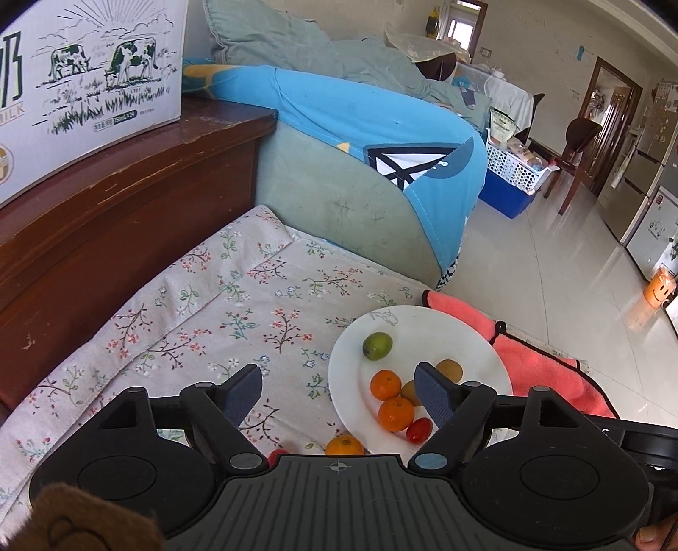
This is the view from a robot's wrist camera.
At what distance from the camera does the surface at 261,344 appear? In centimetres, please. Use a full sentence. The range from the camera to the surface at 261,344 is 32.2cm.
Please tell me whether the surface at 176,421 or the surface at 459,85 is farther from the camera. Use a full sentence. Seen from the camera, of the surface at 176,421 and the surface at 459,85 the further one is the surface at 459,85.
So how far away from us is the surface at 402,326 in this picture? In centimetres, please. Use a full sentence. The distance from the camera to the surface at 402,326 comes out to 36.8cm.
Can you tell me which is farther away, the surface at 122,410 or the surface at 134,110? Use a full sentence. Between the surface at 122,410 and the surface at 134,110, the more distant from the lens is the surface at 134,110.
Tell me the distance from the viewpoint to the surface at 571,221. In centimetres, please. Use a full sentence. The distance from the camera to the surface at 571,221 comes out to 201.3cm.
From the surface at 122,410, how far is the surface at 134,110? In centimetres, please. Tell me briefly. Straight-line distance, the surface at 122,410 to the surface at 134,110: 31.3cm.
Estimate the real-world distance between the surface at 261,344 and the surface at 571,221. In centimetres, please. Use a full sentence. Going straight from the surface at 261,344 to the surface at 571,221 covers 266.4cm.
